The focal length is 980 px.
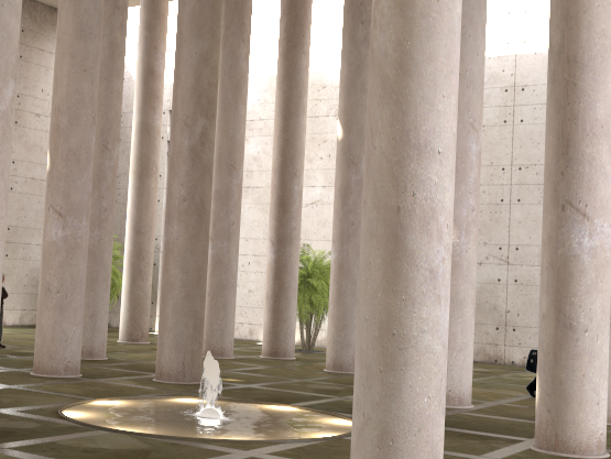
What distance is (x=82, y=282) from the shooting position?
16.7m

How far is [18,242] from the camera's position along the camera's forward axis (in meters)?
30.5

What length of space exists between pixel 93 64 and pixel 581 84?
28.7 feet

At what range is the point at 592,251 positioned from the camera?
1149 cm

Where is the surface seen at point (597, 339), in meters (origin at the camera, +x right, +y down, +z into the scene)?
(3.34, 1.26, 11.46)

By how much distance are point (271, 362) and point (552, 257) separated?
37.6 ft

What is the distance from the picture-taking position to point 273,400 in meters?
15.0

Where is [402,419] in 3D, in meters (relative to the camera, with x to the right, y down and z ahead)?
(0.80, 1.59, 8.24)

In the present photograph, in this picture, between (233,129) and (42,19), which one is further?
(42,19)

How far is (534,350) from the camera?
17952mm

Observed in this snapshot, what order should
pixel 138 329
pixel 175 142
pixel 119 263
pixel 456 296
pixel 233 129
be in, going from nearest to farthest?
pixel 456 296 < pixel 175 142 < pixel 233 129 < pixel 138 329 < pixel 119 263

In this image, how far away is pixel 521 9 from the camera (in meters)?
26.4

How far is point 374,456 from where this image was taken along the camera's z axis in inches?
326

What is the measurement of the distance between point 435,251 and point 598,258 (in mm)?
3858

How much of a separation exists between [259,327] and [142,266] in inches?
203

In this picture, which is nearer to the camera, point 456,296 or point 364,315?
point 364,315

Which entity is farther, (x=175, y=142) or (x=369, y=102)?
(x=175, y=142)

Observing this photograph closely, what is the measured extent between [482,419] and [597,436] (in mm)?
2917

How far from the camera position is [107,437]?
10.6 meters

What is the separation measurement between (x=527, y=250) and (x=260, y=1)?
11.8 metres

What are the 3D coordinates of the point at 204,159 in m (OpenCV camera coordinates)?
(-1.76, -1.22, 16.83)

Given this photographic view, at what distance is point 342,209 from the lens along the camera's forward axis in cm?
2084

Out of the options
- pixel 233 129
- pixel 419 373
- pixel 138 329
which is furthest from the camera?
pixel 138 329
